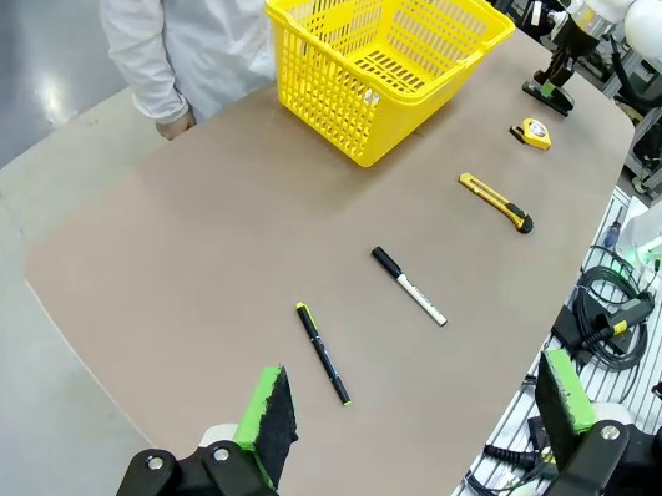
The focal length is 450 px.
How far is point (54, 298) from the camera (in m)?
0.443
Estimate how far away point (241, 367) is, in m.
0.486
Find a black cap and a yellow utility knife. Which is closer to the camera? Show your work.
Black cap: at (385, 261), depth: about 60.1 cm
Yellow utility knife: at (496, 202), depth: about 72.0 cm
Compare the depths: 60.1 < 72.0
Closer to the camera: black cap
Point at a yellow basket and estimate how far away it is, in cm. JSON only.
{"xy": [383, 39], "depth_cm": 82.8}
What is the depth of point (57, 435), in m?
1.049
